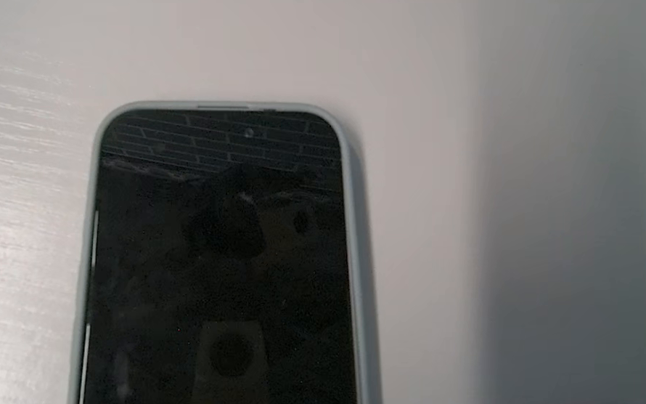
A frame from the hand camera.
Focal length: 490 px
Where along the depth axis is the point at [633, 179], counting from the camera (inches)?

7.3

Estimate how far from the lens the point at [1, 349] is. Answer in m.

0.123

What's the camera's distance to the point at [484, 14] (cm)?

19.1

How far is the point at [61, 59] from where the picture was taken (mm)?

148

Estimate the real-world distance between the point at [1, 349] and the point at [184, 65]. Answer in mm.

96

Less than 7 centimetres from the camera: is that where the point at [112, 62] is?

Nope.

